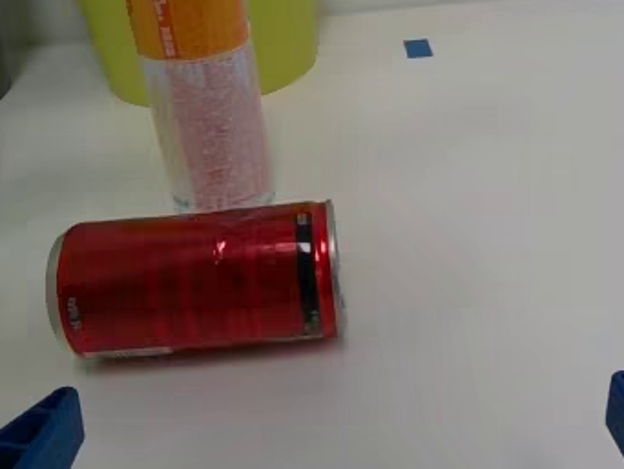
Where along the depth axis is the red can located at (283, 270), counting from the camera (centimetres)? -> It's roughly 24.7 centimetres from the lens.
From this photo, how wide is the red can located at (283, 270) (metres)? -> The red can located at (283, 270): about 0.049 metres.
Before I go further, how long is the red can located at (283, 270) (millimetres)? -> Estimated 103 millimetres.
